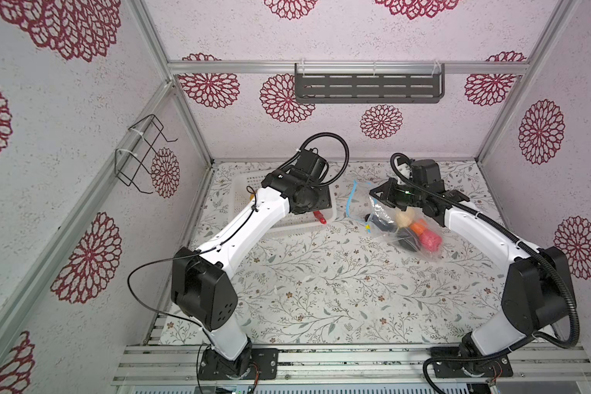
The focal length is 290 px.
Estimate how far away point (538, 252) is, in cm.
47.5
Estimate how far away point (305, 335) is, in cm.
80.0
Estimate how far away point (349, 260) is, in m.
0.94
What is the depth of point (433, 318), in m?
0.83
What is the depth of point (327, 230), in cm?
101.7
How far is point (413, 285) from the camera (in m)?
0.90
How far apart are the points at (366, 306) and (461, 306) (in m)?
0.28
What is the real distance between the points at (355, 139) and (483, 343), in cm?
83.3
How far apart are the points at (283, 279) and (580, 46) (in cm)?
107.5
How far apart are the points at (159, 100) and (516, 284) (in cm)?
102.8
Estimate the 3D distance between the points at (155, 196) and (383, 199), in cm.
72.0
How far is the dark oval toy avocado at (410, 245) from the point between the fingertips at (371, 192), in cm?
20.4
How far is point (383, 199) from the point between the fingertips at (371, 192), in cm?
10.6
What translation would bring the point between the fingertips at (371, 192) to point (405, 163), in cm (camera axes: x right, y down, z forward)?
8.5, -8.2, -6.6
